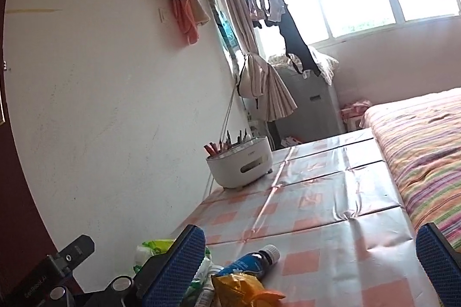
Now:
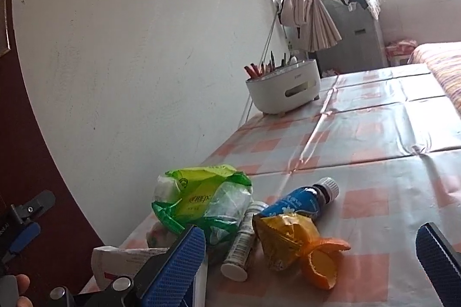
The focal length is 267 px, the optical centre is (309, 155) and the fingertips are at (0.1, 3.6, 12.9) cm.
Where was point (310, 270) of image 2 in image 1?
out of view
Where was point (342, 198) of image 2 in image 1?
[283, 260]
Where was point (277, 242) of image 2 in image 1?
[229, 294]
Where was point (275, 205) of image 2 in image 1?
[228, 268]
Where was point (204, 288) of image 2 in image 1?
out of view
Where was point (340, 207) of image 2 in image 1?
[281, 267]
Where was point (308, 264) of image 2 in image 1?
out of view
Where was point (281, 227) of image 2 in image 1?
[230, 283]
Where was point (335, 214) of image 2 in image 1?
[277, 272]
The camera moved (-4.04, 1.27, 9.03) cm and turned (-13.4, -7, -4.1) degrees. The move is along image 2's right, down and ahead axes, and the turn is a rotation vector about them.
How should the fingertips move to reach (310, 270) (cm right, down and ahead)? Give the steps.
In image 1: out of view, so can't triangulate
Estimated depth ≈ 20.7 cm
Right of the camera ≈ 0.1 cm
Down from the camera ≈ 9.5 cm
From the fingertips = (right, down, depth) − fingertips = (0.1, 9.5, 20.7) − (0.1, 3.6, 12.9) = (0.0, 5.9, 7.8) cm
Between the fingers? no
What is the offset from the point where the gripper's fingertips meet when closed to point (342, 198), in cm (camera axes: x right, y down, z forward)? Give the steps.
In image 1: (283, 260)
Lens distortion: too large to triangulate
Estimated depth ≈ 33.3 cm
Right of the camera ≈ 4.2 cm
Down from the camera ≈ 5.5 cm
From the fingertips = (right, down, depth) − fingertips = (4.2, 5.5, 33.3) − (0.1, 3.6, 12.9) = (4.1, 1.9, 20.4) cm
Between the fingers? no
